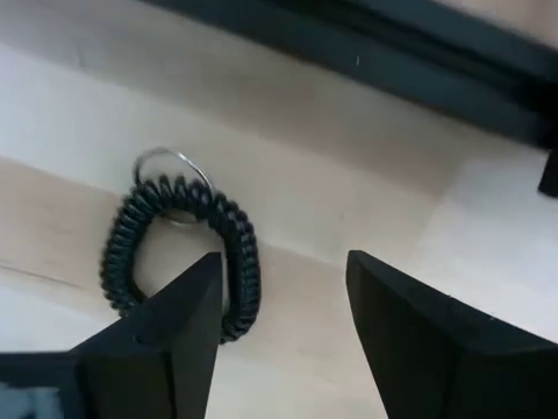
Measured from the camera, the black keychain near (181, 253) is 12.0 centimeters away.
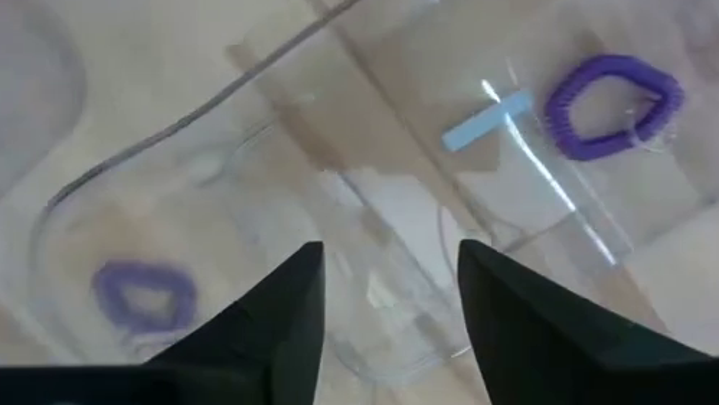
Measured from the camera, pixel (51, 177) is 22.6 centimeters away.
